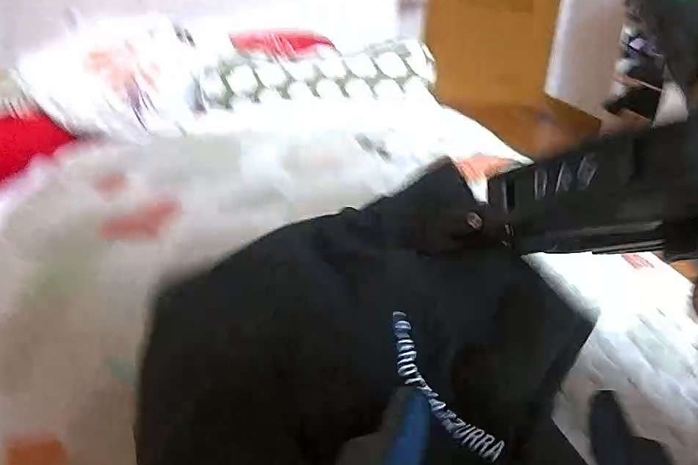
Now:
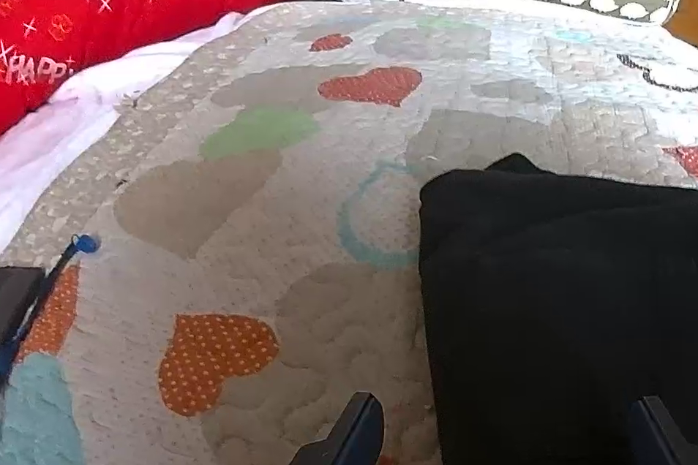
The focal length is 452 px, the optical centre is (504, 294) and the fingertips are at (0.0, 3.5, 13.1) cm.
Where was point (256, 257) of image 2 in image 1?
[54, 387]
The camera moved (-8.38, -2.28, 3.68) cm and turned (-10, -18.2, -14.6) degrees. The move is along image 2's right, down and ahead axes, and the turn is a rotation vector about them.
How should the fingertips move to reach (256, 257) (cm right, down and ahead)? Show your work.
Match in image 1: (54, 387)
Lens distortion: significant, but it mostly cancels in the depth
Without the rotation = (54, 387) rotated by (10, 18.2, 14.6) degrees = (278, 220)
Parallax in y = 220 - 257 = -37 px
Pixels from centre = 220 - 294 = -74 px
Depth = (focal length * move down - pixels from centre * move ahead) / parallax = (452 * (-2.28) - (-74) * 3.68) / (-37) = (-1030.56 - (-272.32)) / (-37) = -758.24 / (-37) = 20.5 cm
Right of the camera ≈ -12.7 cm
Down from the camera ≈ -1.9 cm
From the fingertips = (right, down, depth) - fingertips = (-12.7, -1.9, 20.5) - (0.0, 3.5, 13.1) = (-12.7, -5.4, 7.4) cm
Between the fingers? no
